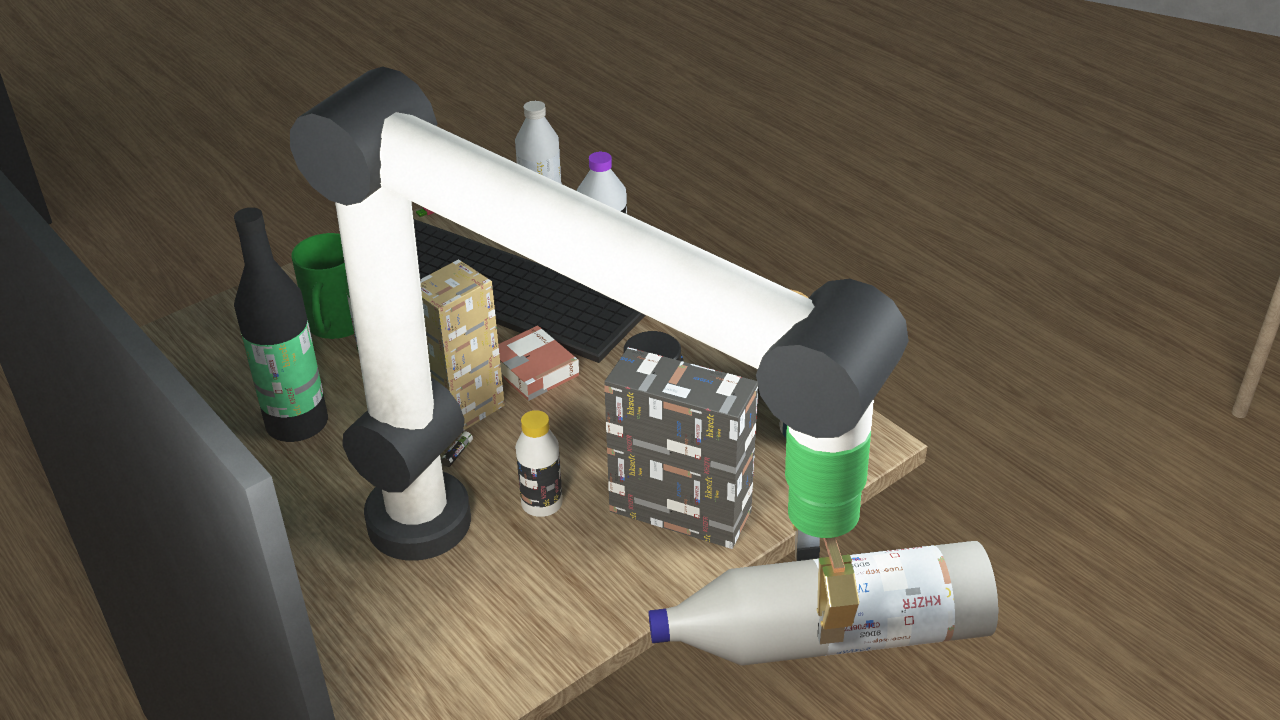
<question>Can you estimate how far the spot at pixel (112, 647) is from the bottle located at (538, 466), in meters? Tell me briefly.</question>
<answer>About 1.18 metres, straight-line.</answer>
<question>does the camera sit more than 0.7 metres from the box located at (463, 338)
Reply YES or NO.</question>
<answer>YES.</answer>
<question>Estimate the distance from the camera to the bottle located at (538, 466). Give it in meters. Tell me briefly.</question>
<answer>Close to 1.49 metres.</answer>
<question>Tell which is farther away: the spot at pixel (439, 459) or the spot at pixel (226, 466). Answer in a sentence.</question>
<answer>The spot at pixel (439, 459) is further.</answer>
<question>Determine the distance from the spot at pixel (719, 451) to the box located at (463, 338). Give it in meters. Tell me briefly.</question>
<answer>roughly 0.35 metres</answer>
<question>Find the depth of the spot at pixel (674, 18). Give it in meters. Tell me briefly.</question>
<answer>4.09 metres, roughly.</answer>
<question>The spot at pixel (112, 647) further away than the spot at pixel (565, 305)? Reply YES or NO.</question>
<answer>YES.</answer>
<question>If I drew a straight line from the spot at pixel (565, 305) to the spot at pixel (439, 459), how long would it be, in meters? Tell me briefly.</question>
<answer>~0.41 metres</answer>
